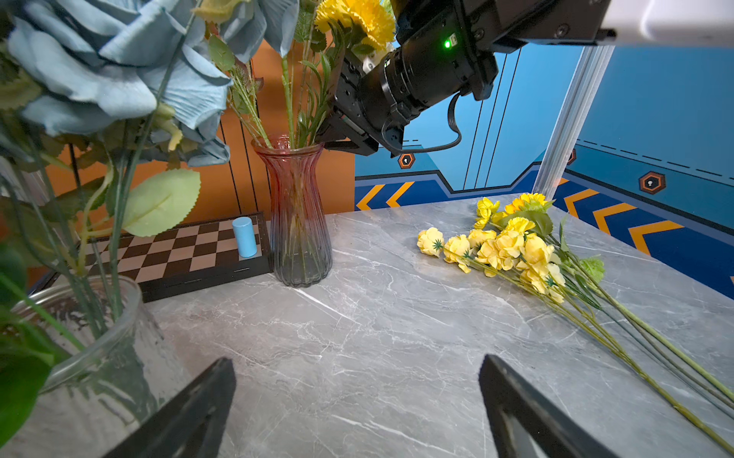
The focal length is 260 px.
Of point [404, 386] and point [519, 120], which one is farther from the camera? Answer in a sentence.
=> Looking at point [519, 120] and point [404, 386], the one further back is point [519, 120].
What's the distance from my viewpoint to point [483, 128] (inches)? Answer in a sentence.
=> From the look of it, point [483, 128] is 26.0 in from the camera.
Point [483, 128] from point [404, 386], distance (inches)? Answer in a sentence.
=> The 3D distance between point [483, 128] and point [404, 386] comes to 24.0 in.
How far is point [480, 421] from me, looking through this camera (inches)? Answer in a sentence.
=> Point [480, 421] is at a depth of 10.6 in.
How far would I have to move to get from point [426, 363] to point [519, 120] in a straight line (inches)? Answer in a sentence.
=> In the real scene, point [426, 363] and point [519, 120] are separated by 25.6 in, point to point.
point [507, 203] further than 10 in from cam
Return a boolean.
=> true
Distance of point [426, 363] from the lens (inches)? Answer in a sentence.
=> The depth of point [426, 363] is 12.6 in.
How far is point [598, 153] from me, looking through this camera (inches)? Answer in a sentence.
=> Seen from the camera, point [598, 153] lies at a depth of 25.4 in.
